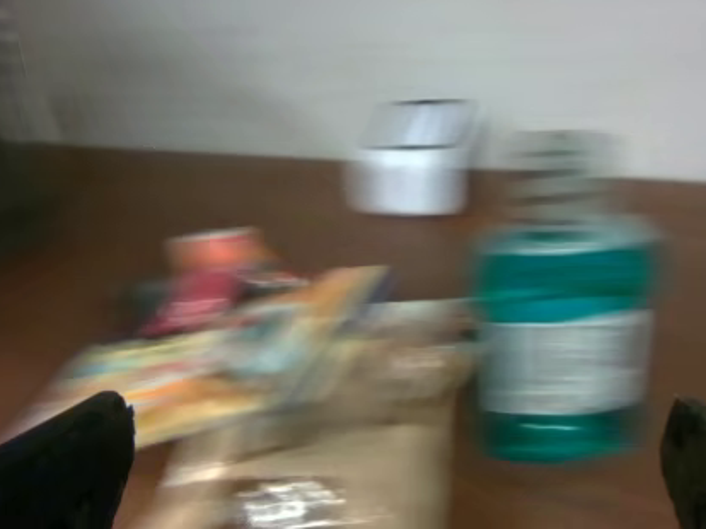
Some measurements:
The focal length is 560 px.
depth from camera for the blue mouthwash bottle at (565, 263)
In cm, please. 23.4 cm
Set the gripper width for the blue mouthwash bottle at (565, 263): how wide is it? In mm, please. 75 mm
